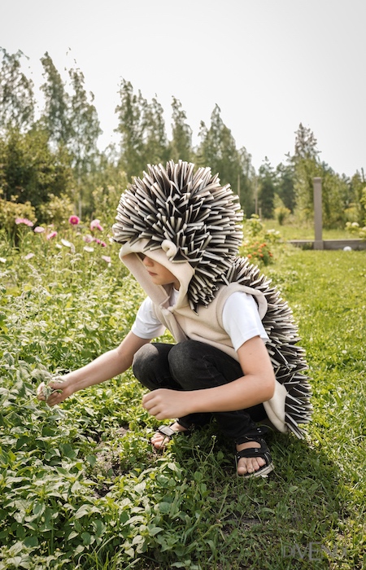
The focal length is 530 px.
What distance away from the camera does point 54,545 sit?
170 cm

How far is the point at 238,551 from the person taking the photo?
5.66 ft

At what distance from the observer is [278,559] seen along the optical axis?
5.40 feet

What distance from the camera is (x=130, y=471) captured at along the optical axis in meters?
2.09

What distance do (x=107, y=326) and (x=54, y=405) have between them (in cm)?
128

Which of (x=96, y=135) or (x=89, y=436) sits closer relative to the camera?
(x=89, y=436)

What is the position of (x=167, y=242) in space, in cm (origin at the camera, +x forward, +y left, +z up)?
(184, 6, 15)

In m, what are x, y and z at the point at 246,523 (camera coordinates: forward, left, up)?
(1.84, -0.22, -0.83)

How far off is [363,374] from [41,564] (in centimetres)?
221

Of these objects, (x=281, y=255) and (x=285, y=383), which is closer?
(x=285, y=383)

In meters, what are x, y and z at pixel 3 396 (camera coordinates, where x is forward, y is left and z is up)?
(1.98, 0.67, -0.42)

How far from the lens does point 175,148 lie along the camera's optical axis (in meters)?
20.9

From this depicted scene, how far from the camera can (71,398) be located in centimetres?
264

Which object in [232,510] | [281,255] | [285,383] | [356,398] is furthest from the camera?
[281,255]

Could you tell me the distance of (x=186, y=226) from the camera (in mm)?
1851

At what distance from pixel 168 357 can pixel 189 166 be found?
76 cm

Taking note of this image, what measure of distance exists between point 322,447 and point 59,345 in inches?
62.1

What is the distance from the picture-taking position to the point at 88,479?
210 cm

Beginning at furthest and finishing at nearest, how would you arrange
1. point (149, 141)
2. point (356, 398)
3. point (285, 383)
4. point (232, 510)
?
point (149, 141) → point (356, 398) → point (285, 383) → point (232, 510)

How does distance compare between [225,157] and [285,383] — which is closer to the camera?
[285,383]

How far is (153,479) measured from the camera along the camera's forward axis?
1.99m

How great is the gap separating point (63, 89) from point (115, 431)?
84.1ft

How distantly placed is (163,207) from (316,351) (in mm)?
2110
